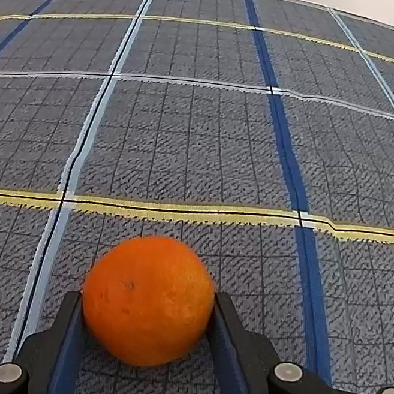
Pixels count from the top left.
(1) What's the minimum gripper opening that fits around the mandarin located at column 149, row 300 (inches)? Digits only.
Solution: 1.5
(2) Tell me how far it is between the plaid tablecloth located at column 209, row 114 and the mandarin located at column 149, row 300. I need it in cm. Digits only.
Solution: 13.4
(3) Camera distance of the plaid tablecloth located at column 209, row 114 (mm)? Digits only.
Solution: 202
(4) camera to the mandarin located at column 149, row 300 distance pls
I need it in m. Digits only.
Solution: 0.098
